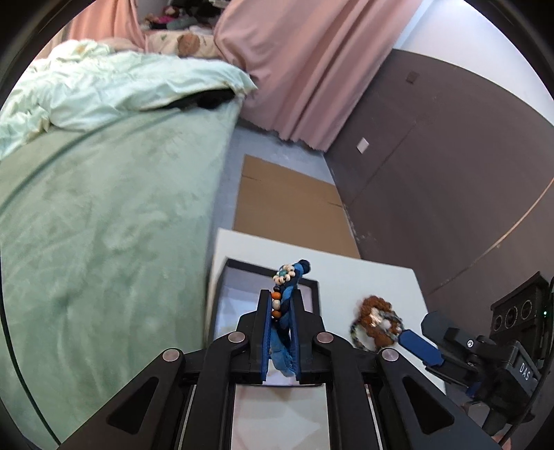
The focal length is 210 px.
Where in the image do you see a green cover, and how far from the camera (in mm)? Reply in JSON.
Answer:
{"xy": [104, 224], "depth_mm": 210}

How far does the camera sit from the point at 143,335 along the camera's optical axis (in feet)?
0.55

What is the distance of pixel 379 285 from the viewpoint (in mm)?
356

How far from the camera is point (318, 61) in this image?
100.8 cm

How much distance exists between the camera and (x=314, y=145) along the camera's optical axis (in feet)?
5.15

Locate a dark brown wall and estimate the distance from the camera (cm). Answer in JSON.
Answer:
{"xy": [450, 172], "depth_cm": 63.5}

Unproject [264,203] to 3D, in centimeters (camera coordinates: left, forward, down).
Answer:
(7.1, 104.3, -18.6)

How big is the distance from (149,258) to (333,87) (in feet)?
5.04

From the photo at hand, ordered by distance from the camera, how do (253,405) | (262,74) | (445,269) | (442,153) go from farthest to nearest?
(262,74) → (442,153) → (445,269) → (253,405)

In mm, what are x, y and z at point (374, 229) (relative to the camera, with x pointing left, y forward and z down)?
(-501, 1037, -59)

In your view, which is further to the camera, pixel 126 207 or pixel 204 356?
pixel 126 207

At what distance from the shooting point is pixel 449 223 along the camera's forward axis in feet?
2.07

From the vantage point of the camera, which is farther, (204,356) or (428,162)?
(428,162)

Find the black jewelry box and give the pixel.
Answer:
[242, 301]

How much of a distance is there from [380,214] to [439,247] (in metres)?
0.41

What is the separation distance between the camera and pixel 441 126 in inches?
26.20

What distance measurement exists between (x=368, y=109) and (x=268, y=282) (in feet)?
4.95

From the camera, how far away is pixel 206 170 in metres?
0.36

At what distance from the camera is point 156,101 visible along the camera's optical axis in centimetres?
39.7

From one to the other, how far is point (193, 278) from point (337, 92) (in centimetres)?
155.4

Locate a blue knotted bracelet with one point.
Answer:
[286, 294]
